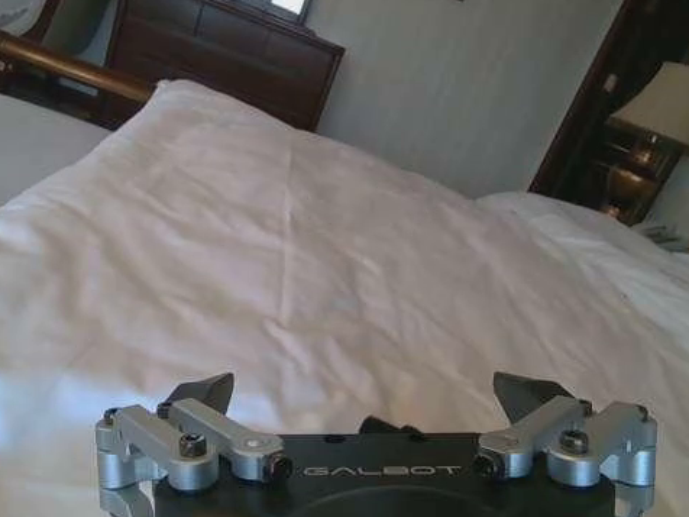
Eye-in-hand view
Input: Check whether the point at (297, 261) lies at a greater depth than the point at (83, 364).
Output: yes
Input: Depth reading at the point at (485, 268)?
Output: 978 mm
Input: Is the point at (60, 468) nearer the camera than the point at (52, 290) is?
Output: yes
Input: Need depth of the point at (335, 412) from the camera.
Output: 428 mm
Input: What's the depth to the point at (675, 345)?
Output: 1015 mm
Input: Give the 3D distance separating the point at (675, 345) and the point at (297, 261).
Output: 748 mm
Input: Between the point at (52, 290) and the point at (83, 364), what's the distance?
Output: 91 mm
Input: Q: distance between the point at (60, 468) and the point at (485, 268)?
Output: 786 mm
